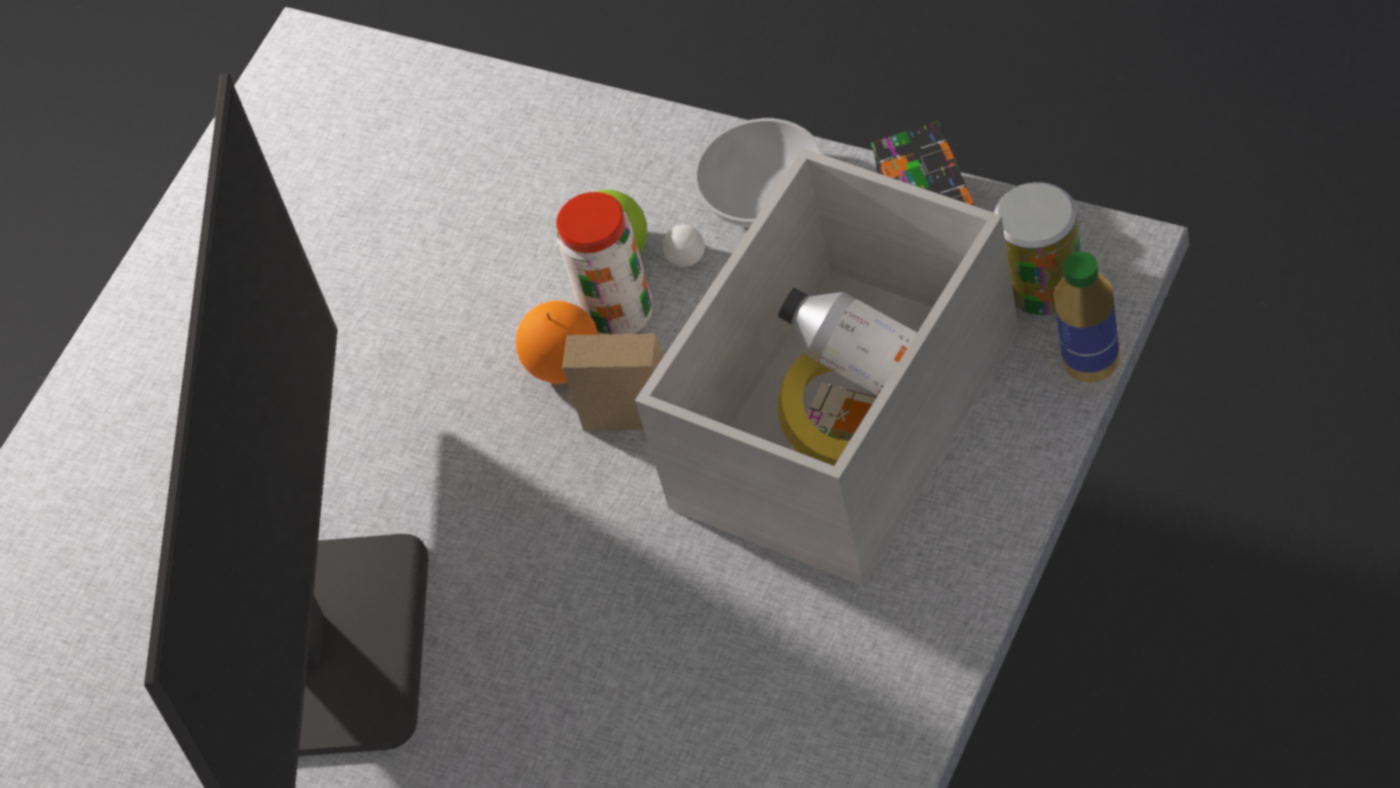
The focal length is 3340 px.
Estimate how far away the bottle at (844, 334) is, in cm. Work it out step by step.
Real size ~ 11.7 cm
Edge pixels: (784, 301), (897, 364)
Size in pixels = sqrt((897 - 784)**2 + (364 - 301)**2) = 129 px
Depth = focal length * real size / size in pixels = 3340 * 11.7 / 129 = 302.9 cm
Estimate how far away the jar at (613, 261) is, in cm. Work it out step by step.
Real size ~ 6.6 cm
Edge pixels: (568, 275), (638, 254)
Size in pixels = sqrt((638 - 568)**2 + (275 - 254)**2) = 73 px
Depth = focal length * real size / size in pixels = 3340 * 6.6 / 73 = 302.0 cm
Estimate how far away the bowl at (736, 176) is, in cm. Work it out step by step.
Real size ~ 11.5 cm
Edge pixels: (707, 206), (790, 123)
Size in pixels = sqrt((790 - 707)**2 + (206 - 123)**2) = 117 px
Depth = focal length * real size / size in pixels = 3340 * 11.5 / 117 = 328.3 cm
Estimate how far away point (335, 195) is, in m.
3.274
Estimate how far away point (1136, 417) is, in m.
3.781
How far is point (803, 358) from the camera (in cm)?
294.4
